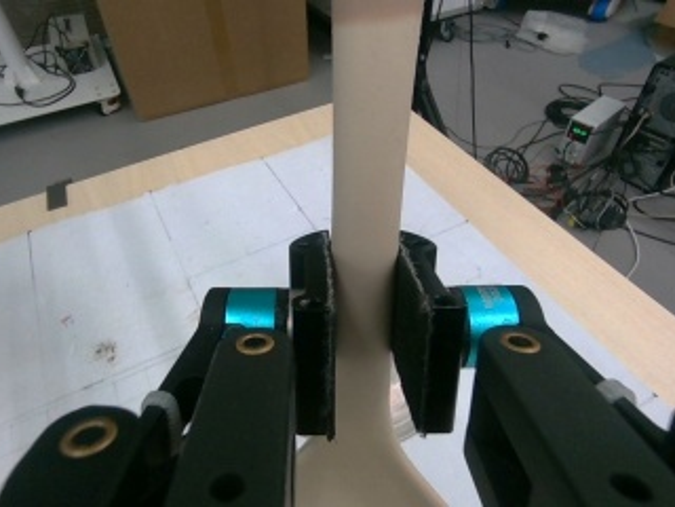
Q1. What's the range from the camera to the spot at pixel (x=460, y=482)?
A1. About 0.29 m.

Q2. Are the camera and the spot at pixel (x=224, y=36) separated by more than 0.7 m?
A2. Yes

Q3. Is it the spot at pixel (x=431, y=60) or the spot at pixel (x=422, y=195) that's farther from the camera?
A3. Looks like the spot at pixel (x=431, y=60).

Q4. The spot at pixel (x=460, y=482) to the spot at pixel (x=541, y=66), how far?
A4. Looks like 2.20 m.

